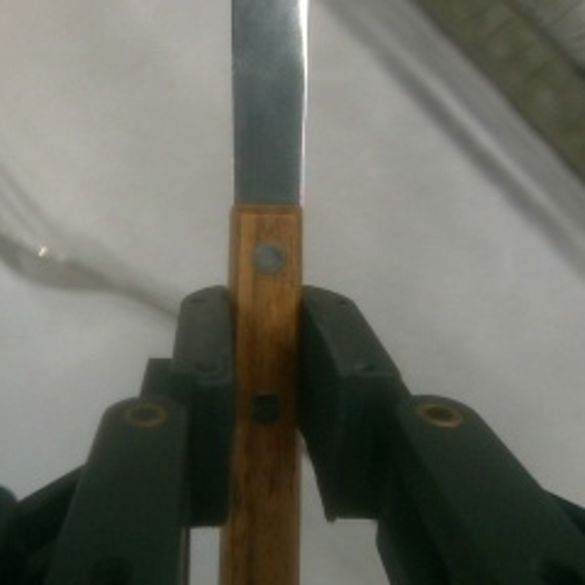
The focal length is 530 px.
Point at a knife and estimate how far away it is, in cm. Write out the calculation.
Position in the image: (279, 162)
Edge pixels: (231, 291), (299, 293)
Size in the image = √((299 − 231)² + (293 − 291)²) = 68 px
Physical size ≈ 1.1 cm
Distance from the camera = focal length × physical size ÷ size in the image = 530 × 1.1 ÷ 68 = 8.6 cm
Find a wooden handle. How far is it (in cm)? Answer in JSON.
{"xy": [262, 530], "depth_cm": 8.4}
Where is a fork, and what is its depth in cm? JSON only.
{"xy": [32, 244], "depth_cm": 17.2}
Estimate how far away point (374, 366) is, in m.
0.071
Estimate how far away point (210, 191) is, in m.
0.177
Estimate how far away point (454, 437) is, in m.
0.064
